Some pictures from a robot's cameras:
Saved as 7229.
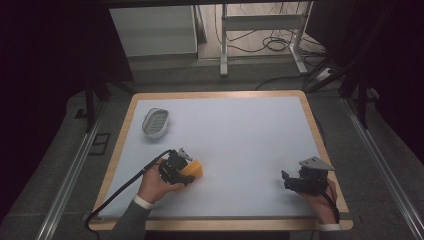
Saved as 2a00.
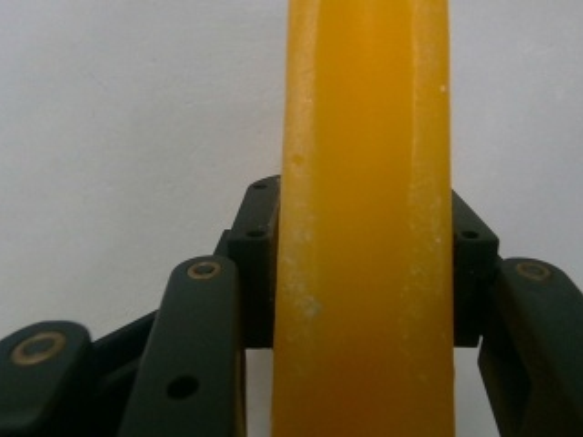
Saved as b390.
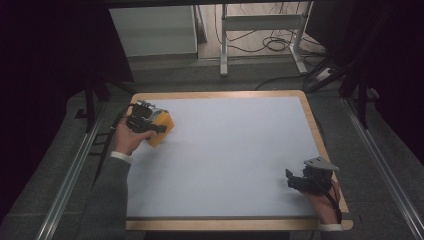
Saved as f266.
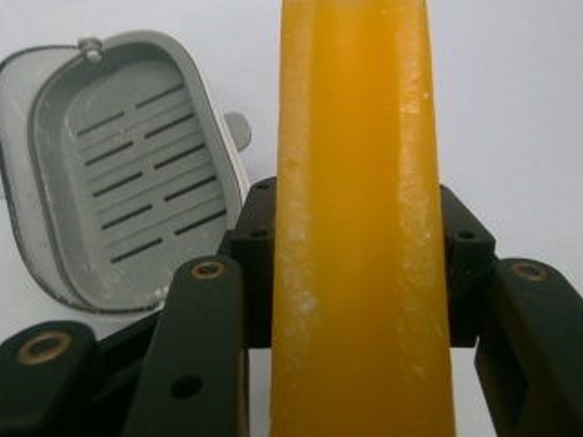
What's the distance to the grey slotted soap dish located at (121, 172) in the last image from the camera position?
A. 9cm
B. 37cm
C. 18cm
C
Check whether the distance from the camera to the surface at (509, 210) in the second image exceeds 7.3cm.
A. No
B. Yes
B
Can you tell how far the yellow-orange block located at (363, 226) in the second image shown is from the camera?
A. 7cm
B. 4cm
A
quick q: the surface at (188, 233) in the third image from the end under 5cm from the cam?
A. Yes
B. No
B
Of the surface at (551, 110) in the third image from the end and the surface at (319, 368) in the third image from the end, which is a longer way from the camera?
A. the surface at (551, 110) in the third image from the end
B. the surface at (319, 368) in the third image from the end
A
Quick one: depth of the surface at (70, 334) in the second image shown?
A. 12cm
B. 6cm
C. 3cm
B
